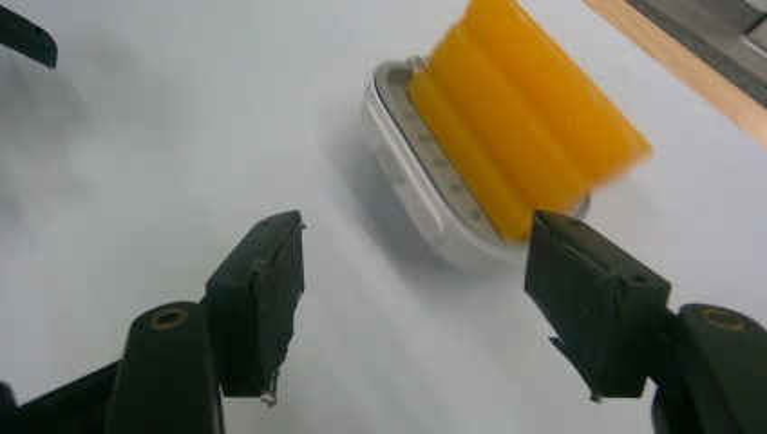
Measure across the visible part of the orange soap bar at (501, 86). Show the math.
True span ≈ 10.1 cm
Edges: (458, 24), (580, 197)
Apparent span = √((580 - 458)² + (197 - 24)²) = 212 px
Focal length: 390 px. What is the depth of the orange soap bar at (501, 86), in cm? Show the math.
Depth = focal length × true span / apparent span = 390 × 10.1 / 212 = 18.6 cm
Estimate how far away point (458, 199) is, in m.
0.191
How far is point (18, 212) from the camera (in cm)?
22.6
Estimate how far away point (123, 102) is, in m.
0.262
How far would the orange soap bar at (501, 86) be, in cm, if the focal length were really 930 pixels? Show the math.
Depth = focal length × true span / apparent span = 930 × 10.1 / 212 = 44.3 cm
